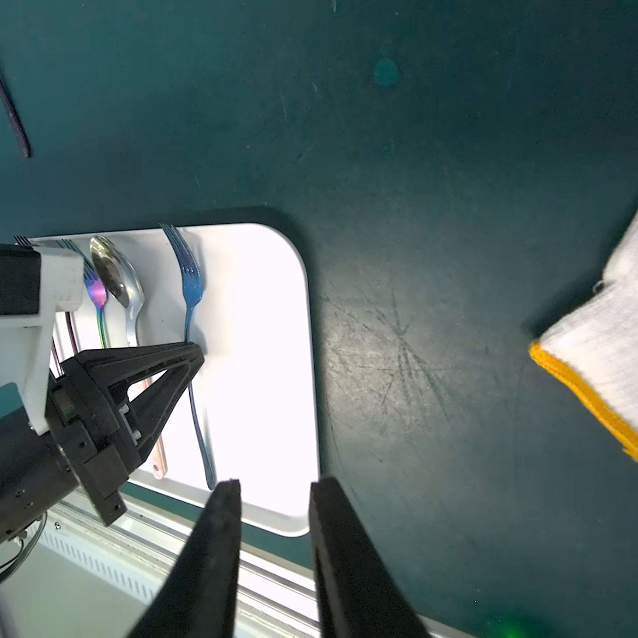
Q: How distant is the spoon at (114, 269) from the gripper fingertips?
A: It's 233 mm.
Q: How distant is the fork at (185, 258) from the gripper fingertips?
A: It's 193 mm.
